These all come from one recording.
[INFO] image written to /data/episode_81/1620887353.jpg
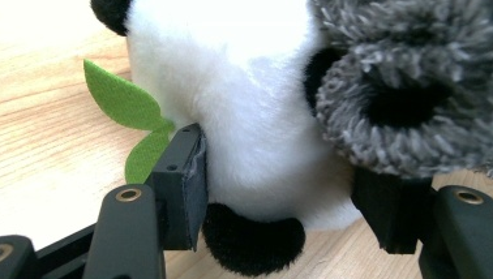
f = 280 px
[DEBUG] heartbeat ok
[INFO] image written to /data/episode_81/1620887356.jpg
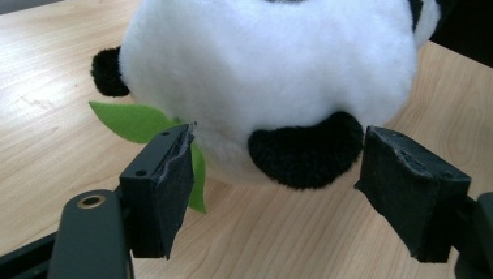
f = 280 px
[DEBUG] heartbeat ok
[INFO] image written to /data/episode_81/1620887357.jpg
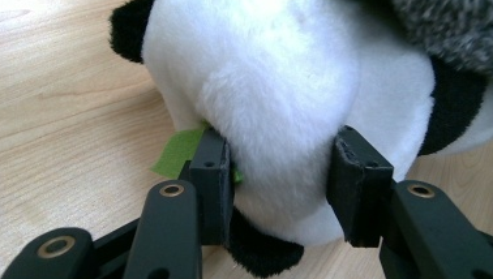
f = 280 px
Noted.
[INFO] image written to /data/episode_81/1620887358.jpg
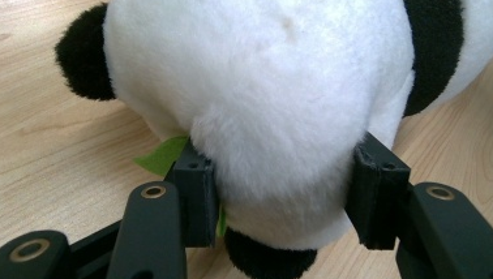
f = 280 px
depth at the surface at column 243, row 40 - 74 mm
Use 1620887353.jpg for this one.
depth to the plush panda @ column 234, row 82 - 78 mm
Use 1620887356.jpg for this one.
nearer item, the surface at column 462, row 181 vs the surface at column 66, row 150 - the surface at column 462, row 181
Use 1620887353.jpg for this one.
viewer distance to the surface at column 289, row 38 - 74 mm
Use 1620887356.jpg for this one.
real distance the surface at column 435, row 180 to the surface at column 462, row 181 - 6 mm
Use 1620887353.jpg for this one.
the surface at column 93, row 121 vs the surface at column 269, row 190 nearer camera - the surface at column 269, row 190
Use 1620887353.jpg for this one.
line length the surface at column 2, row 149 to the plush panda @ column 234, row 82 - 116 mm
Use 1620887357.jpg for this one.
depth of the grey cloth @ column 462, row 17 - 104 mm
